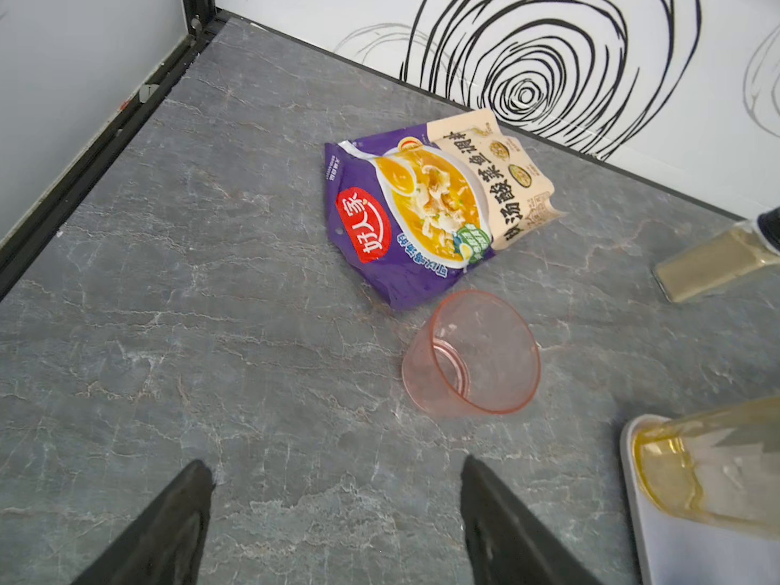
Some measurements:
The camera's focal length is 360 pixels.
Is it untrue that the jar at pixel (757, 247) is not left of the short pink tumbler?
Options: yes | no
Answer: no
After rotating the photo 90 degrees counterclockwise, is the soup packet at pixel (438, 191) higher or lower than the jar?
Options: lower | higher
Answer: lower
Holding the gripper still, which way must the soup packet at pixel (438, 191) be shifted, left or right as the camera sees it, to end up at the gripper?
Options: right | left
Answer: left
